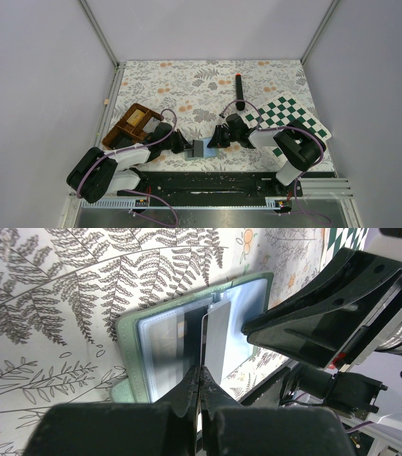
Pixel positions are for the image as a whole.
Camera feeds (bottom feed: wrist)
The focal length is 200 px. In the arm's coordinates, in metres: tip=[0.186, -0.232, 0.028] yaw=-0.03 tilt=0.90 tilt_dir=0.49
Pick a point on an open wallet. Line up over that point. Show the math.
Open wallet: at (127, 342)
Spot straight below the gripper: (184, 362)
Offset right in the picture ≈ -0.041 m
Offset up in the picture ≈ 0.031 m
Picture right, in the arm's axes = (cos(yaw), sin(yaw)) = (cos(-0.03), sin(-0.03)) = (1.000, -0.030)
Picture up, in the arm's axes = (-sin(yaw), cos(yaw)) = (0.030, 1.000)
Move = offset right × picture right + offset up × picture up = -0.041 × (1.000, -0.030) + 0.031 × (0.030, 1.000) = (-0.040, 0.032) m
Goal = tip + move = (0.186, -0.232) + (-0.040, 0.032) = (0.146, -0.200) m
Distance to move = √((-0.040)² + 0.032²) = 0.051 m
Already lined up (within 0.02 m)? 0.051 ≥ 0.02, so no
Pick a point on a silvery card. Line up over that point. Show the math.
Silvery card: at (219, 339)
Spot straight below the gripper: (184, 362)
Offset right in the picture ≈ 0.035 m
Offset up in the picture ≈ 0.008 m
Picture right, in the arm's axes = (cos(yaw), sin(yaw)) = (cos(-0.03), sin(-0.03)) = (1.000, -0.030)
Picture up, in the arm's axes = (-sin(yaw), cos(yaw)) = (0.030, 1.000)
Move = offset right × picture right + offset up × picture up = 0.035 × (1.000, -0.030) + 0.008 × (0.030, 1.000) = (0.035, 0.007) m
Goal = tip + move = (0.186, -0.232) + (0.035, 0.007) = (0.221, -0.225) m
Distance to move = √(0.035² + 0.007²) = 0.036 m
Already lined up (within 0.02 m)? 0.036 ≥ 0.02, so no
